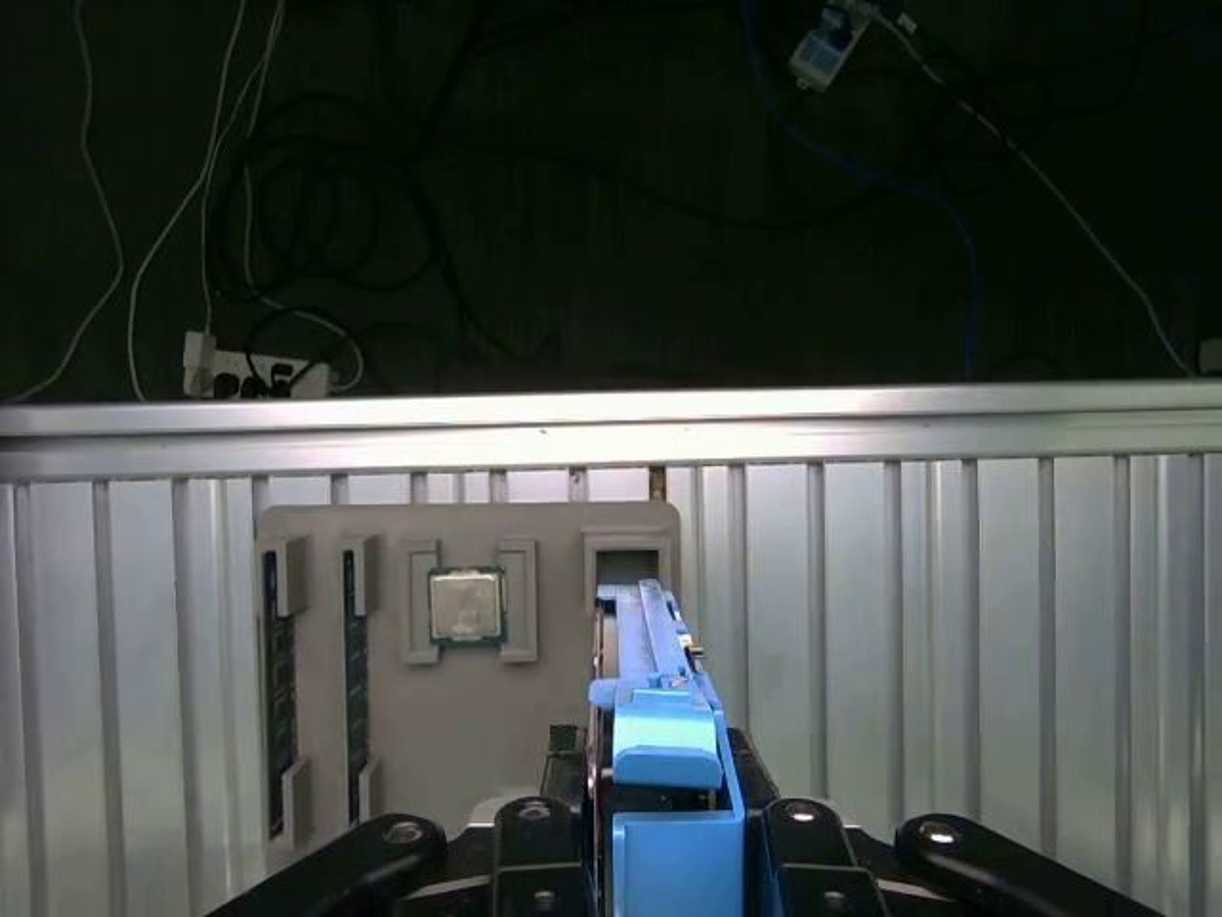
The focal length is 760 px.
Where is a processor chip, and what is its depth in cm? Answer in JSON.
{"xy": [464, 597], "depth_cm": 36.1}
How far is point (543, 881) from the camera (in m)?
0.091
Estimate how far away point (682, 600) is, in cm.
38.0
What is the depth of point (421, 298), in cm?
121.3
